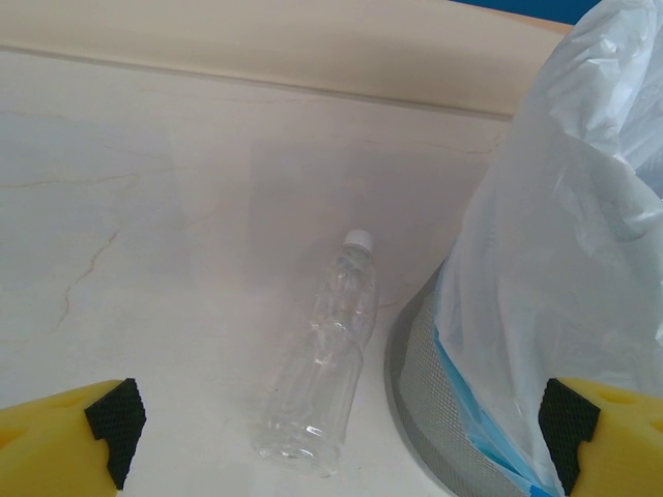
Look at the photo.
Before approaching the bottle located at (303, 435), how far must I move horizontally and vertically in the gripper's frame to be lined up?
left 2.1cm / down 15.4cm

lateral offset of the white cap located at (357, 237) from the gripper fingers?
right 2.1cm

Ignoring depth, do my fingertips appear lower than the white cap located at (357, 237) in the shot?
yes

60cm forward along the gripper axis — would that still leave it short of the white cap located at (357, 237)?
no

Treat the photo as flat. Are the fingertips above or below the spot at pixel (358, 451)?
above

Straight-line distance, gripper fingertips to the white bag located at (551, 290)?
approx. 8.7cm

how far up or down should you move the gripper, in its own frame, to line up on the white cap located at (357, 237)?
down 8.5cm

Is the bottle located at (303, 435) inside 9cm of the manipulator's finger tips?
no

